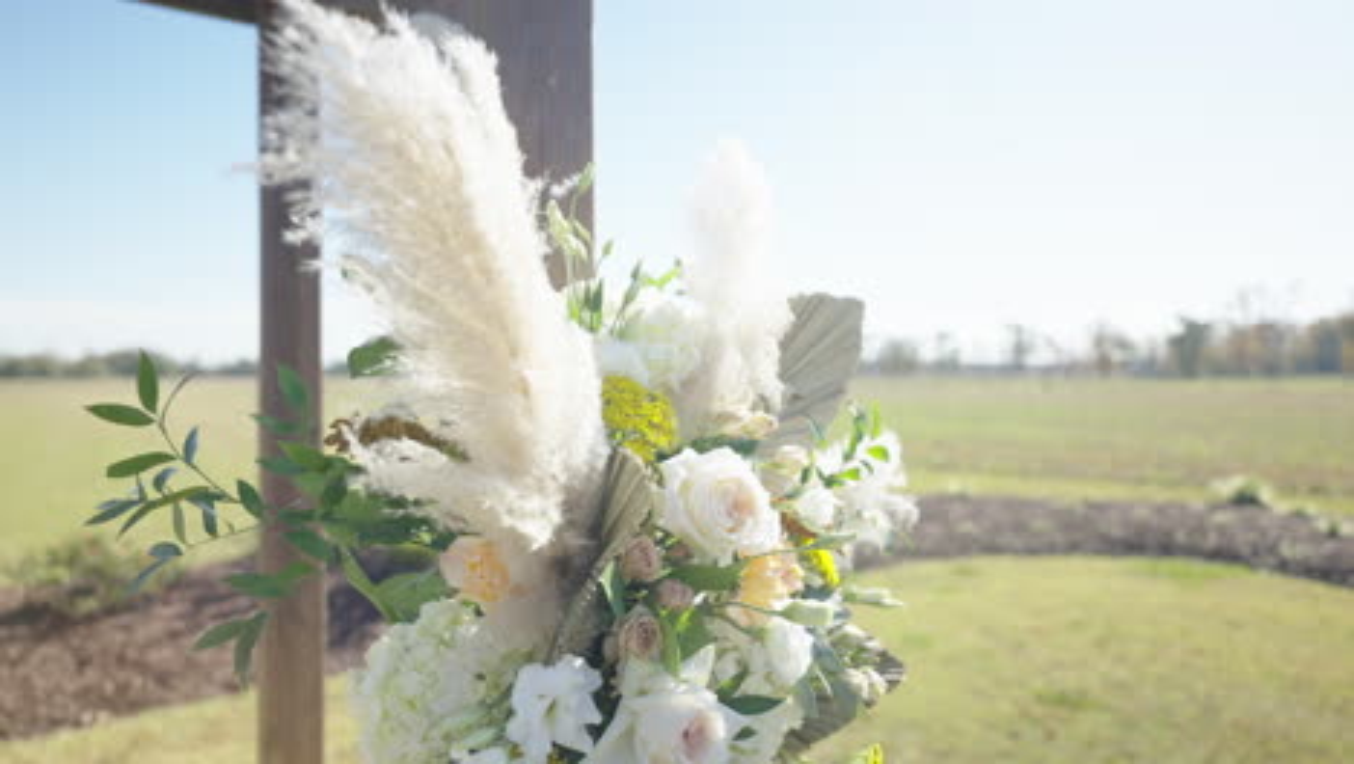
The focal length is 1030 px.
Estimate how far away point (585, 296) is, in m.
0.766
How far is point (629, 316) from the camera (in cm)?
78.1
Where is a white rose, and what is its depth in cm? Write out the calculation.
Pixel: (718, 504)
Edges: (666, 461), (773, 548)
Span in the image = sqrt((773 - 666)^2 + (548 - 461)^2) = 138 px
Actual span ≈ 8.5 cm
Distance = focal length * actual span / span in the image = 1030 * 8.5 / 138 = 63.4 cm
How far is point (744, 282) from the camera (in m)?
0.706
